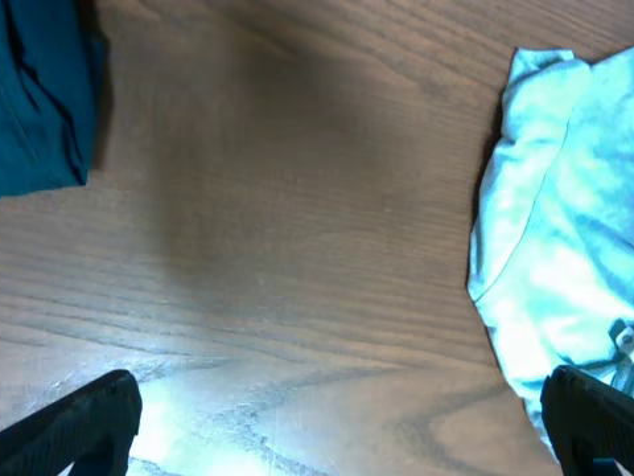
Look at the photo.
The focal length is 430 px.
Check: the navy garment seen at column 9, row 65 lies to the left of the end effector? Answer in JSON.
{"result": true}
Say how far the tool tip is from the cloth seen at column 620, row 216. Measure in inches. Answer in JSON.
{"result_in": 13.0}
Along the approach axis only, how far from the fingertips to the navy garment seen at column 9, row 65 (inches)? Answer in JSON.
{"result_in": 4.8}
